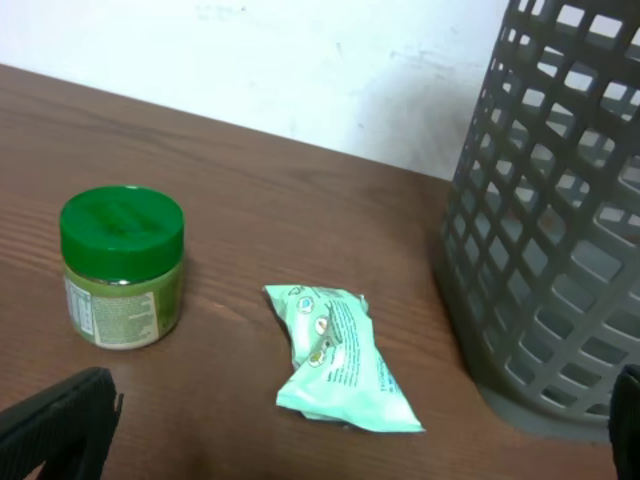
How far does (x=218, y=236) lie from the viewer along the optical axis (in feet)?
1.28

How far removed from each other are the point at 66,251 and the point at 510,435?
0.30m

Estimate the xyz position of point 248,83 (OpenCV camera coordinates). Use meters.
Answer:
(-0.094, -0.206, 0.570)

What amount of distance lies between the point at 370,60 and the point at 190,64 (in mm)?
233

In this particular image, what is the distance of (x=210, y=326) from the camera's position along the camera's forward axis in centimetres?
30.3

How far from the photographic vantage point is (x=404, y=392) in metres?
0.30

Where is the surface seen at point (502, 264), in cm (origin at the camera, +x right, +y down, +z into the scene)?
(12.0, 1.6, 28.3)

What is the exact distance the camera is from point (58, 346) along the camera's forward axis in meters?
0.26

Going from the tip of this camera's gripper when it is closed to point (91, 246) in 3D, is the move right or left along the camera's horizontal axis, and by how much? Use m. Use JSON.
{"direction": "left", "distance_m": 0.118}

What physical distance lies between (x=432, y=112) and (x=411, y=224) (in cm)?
17.8

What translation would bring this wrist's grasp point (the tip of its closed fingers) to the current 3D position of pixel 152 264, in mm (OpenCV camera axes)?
(-92, -20, 144)

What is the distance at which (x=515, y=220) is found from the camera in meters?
0.28

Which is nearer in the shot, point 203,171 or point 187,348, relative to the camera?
point 187,348

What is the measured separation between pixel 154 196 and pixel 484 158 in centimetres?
23.2

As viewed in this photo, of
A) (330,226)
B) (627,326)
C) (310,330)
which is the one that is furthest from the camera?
(330,226)

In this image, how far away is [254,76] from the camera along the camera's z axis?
1.854 ft

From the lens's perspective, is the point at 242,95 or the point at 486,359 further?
the point at 242,95

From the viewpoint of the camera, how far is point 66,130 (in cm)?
48.0

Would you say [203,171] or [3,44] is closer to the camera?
[203,171]

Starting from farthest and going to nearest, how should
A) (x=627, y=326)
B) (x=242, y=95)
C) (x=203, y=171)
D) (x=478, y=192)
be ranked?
(x=242, y=95) > (x=203, y=171) > (x=478, y=192) > (x=627, y=326)

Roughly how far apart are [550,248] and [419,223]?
0.886ft

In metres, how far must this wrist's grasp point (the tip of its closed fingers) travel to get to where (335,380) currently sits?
0.15

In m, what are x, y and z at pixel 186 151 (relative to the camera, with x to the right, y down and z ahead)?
(-0.156, -0.103, 0.507)

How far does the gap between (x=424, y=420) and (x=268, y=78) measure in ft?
1.49

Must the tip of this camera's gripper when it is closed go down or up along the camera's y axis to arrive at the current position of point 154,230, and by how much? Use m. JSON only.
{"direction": "up", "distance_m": 0.040}

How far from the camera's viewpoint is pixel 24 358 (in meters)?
0.25

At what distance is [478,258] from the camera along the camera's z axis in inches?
12.31
